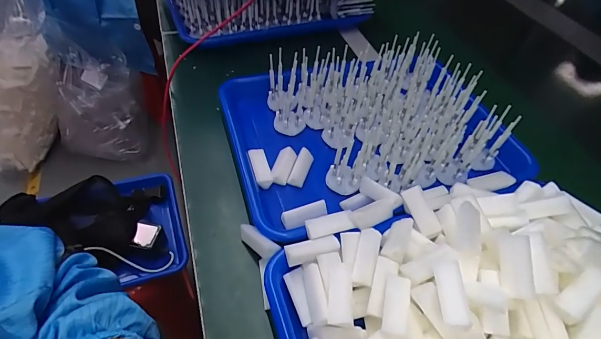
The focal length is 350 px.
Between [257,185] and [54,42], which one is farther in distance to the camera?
[54,42]

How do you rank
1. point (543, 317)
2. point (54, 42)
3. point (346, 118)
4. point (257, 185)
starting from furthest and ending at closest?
point (54, 42) → point (346, 118) → point (257, 185) → point (543, 317)

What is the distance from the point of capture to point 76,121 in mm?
1149

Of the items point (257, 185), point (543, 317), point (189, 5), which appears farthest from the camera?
point (189, 5)

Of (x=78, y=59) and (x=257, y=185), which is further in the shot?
(x=78, y=59)

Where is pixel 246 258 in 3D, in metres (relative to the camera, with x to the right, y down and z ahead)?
(-0.052, 0.085, 0.335)

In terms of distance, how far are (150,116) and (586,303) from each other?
127.6 cm

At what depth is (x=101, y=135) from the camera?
117.4 cm

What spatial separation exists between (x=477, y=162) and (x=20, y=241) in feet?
1.553

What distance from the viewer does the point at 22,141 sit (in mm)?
1113

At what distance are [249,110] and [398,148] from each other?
0.192 meters

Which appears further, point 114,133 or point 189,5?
point 114,133

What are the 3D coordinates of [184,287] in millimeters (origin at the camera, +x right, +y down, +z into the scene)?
(-276, 278, 830)

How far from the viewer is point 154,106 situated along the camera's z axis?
4.068 feet

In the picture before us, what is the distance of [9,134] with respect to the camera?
1.089m

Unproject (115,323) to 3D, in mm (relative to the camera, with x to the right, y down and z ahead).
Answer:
(-152, 126, 287)

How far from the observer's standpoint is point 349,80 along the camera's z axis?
45.6 centimetres

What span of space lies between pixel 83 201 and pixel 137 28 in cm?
60.3

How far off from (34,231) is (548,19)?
49.33 inches

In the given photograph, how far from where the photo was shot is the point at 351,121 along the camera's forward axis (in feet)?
1.398

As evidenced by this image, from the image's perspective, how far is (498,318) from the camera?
0.837ft

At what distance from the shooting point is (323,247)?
0.302 metres

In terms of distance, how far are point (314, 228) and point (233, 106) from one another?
0.204 meters
